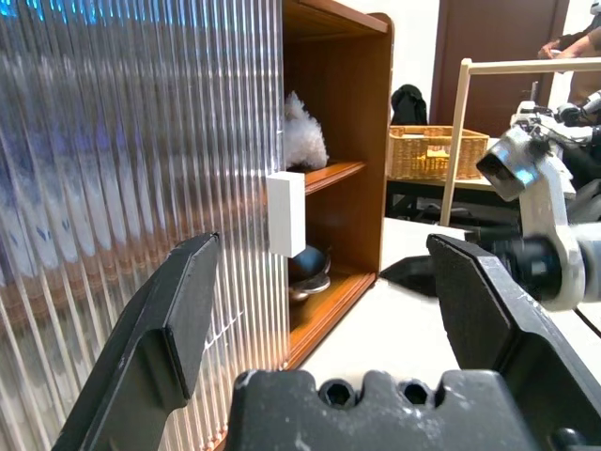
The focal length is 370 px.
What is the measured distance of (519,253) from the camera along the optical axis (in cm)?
26.7

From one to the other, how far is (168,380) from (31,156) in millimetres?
114

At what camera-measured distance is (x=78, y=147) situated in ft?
0.498

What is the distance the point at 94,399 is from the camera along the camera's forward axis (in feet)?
0.197

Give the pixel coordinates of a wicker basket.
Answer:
(427, 149)

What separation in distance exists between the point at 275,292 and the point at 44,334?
173mm

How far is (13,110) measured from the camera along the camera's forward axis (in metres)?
0.131

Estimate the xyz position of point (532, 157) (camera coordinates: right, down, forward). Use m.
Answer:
(0.165, -0.050, 0.261)

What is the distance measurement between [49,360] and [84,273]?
0.038 metres

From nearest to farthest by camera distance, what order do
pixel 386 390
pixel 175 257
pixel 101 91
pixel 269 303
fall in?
pixel 386 390, pixel 175 257, pixel 101 91, pixel 269 303

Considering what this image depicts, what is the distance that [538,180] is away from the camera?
26.2 cm

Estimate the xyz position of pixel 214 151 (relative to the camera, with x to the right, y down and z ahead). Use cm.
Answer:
(-5.1, -4.5, 22.1)

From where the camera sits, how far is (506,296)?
76 mm

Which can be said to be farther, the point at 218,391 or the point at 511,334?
the point at 218,391

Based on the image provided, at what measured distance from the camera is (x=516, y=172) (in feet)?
0.863

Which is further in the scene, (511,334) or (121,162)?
(121,162)

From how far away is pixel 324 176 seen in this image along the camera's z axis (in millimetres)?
398

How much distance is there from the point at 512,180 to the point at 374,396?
10.22 inches
